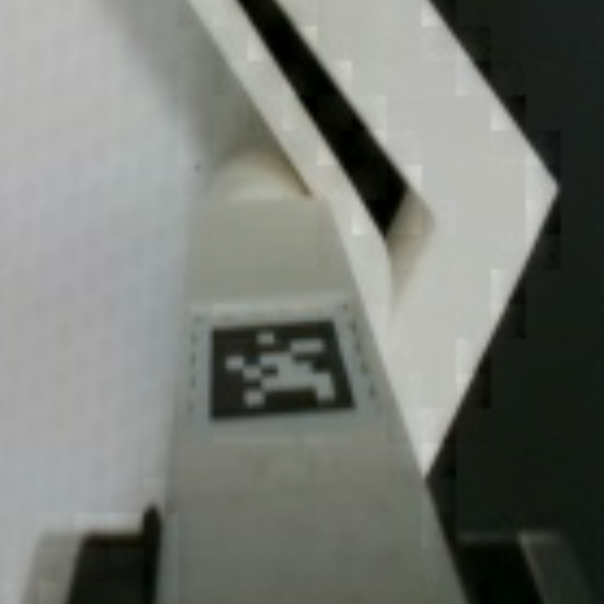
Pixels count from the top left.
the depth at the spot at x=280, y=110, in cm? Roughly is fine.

15 cm

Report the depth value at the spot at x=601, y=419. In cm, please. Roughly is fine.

20 cm

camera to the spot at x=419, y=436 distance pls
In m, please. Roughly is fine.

0.16 m

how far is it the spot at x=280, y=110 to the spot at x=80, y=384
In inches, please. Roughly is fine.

3 in

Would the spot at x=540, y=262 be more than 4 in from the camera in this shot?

Yes

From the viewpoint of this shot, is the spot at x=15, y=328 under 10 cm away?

No

